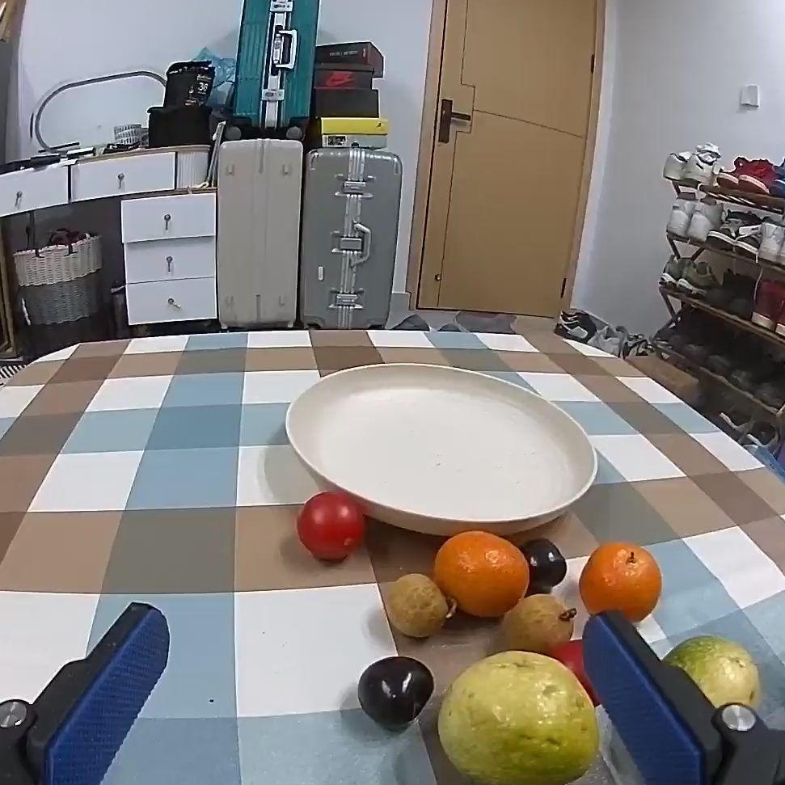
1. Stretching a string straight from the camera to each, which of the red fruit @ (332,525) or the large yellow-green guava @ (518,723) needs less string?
the large yellow-green guava
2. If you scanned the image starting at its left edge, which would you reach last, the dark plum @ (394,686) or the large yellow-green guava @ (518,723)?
the large yellow-green guava
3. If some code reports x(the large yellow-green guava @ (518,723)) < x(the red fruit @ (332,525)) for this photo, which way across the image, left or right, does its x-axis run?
left
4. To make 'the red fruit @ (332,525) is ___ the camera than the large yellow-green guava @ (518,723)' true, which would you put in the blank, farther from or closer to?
farther from
